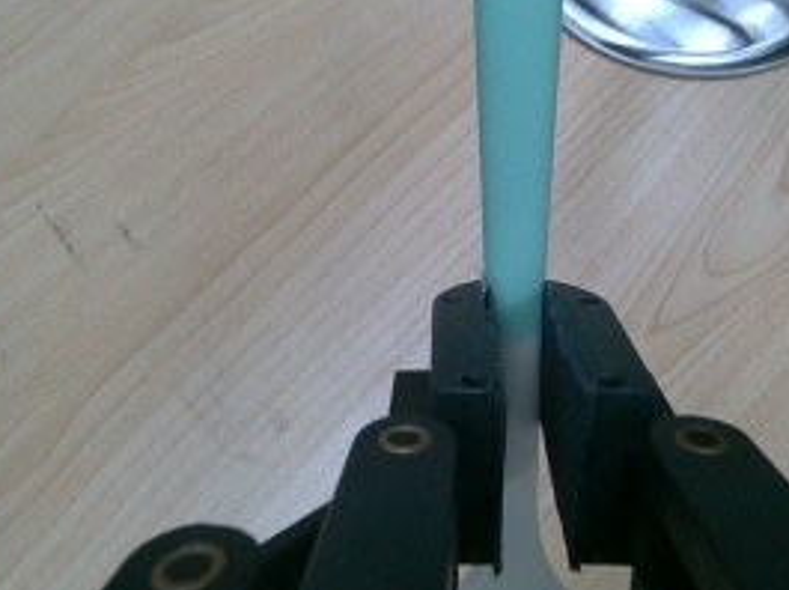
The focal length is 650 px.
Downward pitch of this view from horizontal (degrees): 70 deg
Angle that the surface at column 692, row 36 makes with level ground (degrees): 4 deg
